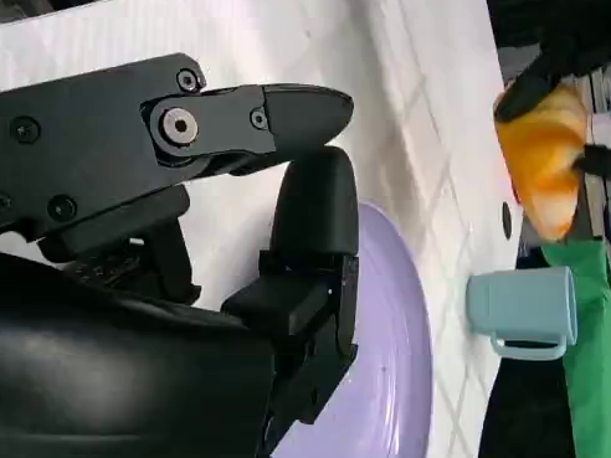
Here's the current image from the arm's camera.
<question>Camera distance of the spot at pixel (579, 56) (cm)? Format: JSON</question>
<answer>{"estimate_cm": 33}</answer>
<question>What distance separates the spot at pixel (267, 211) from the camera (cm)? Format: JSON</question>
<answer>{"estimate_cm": 27}</answer>
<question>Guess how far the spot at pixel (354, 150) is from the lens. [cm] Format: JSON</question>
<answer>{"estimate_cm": 35}</answer>
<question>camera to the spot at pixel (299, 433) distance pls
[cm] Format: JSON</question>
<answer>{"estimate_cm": 25}</answer>
